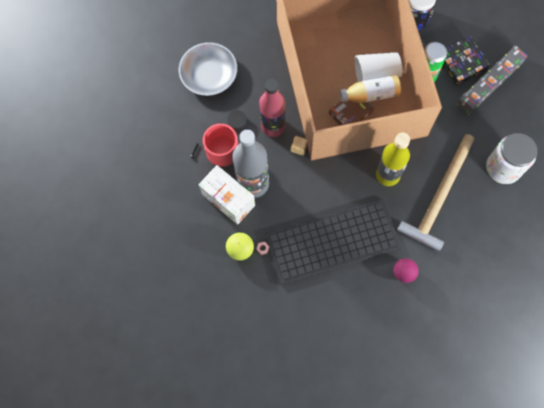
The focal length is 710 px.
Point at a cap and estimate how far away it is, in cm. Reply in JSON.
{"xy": [237, 121], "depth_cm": 177.9}
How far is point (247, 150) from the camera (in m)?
1.503
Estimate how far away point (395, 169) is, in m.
1.631
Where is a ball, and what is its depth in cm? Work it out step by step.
Position in the image: (405, 270)
Edges: (397, 278), (414, 261)
Apparent size = sqrt((414 - 397)^2 + (278 - 261)^2) = 24 px
Physical size ≈ 5.5 cm
Distance from the camera = focal length * physical size / apparent size = 710 * 5.5 / 24 = 162.7 cm
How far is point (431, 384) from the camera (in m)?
1.605
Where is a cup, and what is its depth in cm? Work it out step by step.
Position in the image: (377, 66)
Edges: (377, 55), (379, 77)
Apparent size = sqrt((379 - 377)^2 + (77 - 55)^2) = 22 px
Physical size ≈ 5.8 cm
Distance from the camera = focal length * physical size / apparent size = 710 * 5.8 / 22 = 187.2 cm
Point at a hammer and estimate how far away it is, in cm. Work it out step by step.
Position in the image: (438, 201)
Edges: (418, 241), (471, 135)
Apparent size = sqrt((471 - 418)^2 + (241 - 135)^2) = 119 px
Physical size ≈ 30.4 cm
Distance from the camera = focal length * physical size / apparent size = 710 * 30.4 / 119 = 181.4 cm
